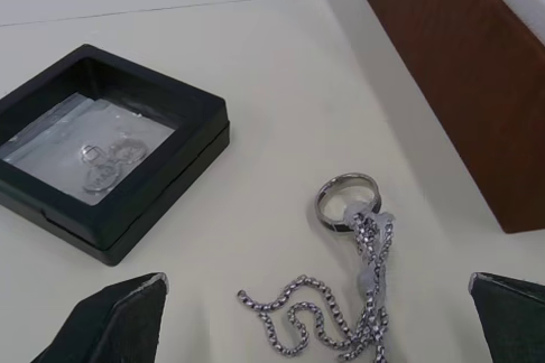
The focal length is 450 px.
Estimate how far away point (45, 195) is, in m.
0.134
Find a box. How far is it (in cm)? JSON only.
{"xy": [26, 152], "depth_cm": 15.8}
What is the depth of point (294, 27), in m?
0.231
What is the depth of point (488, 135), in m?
0.153
